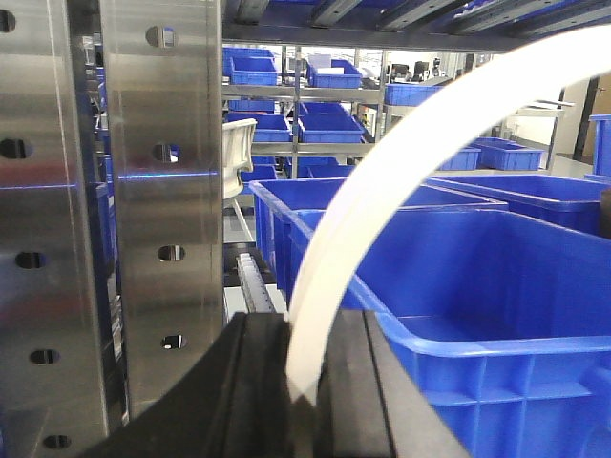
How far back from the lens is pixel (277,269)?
The camera is 71.3 cm from pixel (277,269).

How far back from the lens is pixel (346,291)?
The camera is 34.7 cm from pixel (346,291).

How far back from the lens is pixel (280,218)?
The camera is 63.3 cm from pixel (280,218).

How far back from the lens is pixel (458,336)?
The camera is 62.1 cm from pixel (458,336).

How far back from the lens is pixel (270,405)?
The camera is 8.7 cm from pixel (270,405).

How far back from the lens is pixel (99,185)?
The camera is 21.5 cm from pixel (99,185).

